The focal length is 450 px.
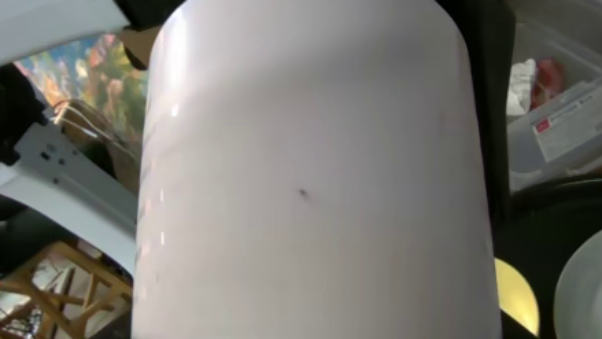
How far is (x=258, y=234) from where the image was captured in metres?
0.069

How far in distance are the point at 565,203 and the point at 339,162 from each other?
1.476 ft

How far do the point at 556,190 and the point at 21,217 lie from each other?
5.029 ft

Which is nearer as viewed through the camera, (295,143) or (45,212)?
(295,143)

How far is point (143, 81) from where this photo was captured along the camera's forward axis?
2.409 metres

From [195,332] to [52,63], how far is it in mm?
2582

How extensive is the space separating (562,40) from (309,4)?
615 mm

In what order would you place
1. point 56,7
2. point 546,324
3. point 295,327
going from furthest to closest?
point 546,324
point 56,7
point 295,327

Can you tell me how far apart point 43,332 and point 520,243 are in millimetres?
2248

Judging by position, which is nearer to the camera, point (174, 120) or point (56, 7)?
point (174, 120)

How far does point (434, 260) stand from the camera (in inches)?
2.79

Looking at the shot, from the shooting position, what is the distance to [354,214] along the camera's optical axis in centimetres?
6.9

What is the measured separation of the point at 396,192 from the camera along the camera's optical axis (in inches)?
2.85

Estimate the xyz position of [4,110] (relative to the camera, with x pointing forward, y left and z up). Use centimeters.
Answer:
(35.8, 23.9, 4.8)

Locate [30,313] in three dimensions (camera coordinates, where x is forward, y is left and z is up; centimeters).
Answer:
(216.8, 130.7, -69.7)

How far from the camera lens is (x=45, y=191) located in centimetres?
38.0

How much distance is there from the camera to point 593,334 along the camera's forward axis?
1.163 ft

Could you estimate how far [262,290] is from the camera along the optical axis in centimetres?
6.6

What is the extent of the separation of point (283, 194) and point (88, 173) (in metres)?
0.393

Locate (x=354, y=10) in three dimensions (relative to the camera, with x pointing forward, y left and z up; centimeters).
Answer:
(8.1, -1.0, 2.9)

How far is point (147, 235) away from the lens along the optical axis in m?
0.083

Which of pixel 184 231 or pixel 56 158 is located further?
pixel 56 158

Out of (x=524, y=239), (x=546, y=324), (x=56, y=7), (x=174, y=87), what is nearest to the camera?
(x=174, y=87)
